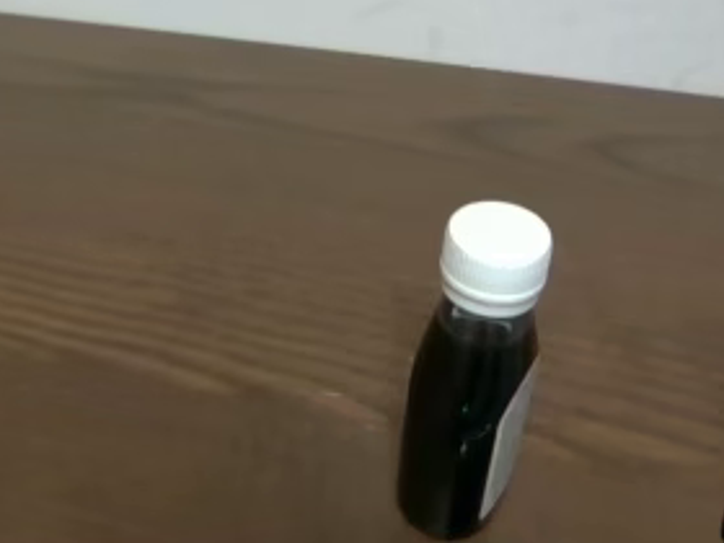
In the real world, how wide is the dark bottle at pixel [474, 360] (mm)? My estimate is 34 millimetres.
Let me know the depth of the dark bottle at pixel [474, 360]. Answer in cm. The depth is 24 centimetres.
